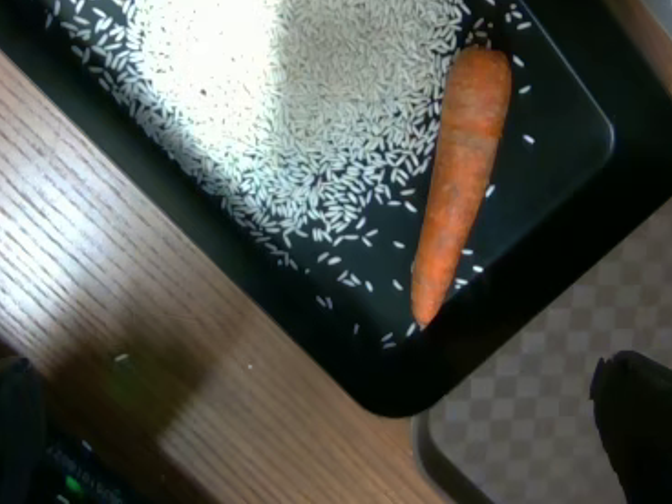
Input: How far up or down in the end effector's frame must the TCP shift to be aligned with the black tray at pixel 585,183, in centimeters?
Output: down by 5.9 centimeters
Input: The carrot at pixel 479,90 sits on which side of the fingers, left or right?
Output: right
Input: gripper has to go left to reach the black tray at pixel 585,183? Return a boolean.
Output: false
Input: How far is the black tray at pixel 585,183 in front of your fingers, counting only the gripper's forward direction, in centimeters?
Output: 19.0 centimeters
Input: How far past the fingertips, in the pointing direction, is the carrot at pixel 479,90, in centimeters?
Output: 16.9 centimeters
